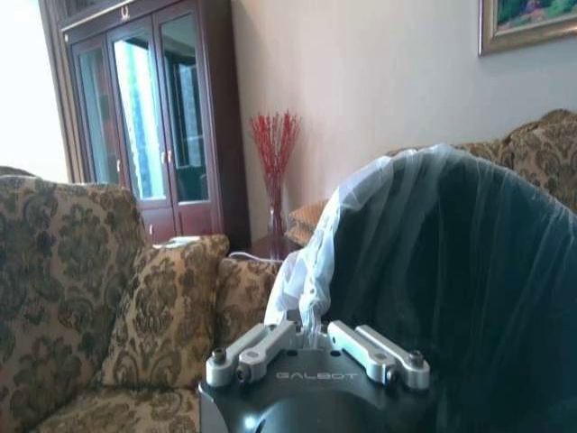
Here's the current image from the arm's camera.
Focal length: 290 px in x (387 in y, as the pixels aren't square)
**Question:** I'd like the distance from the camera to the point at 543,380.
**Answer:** 21.3 cm

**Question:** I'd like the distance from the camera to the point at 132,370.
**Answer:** 93.4 cm

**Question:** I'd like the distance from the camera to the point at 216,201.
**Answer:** 224.2 cm

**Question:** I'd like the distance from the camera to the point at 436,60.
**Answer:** 196.0 cm

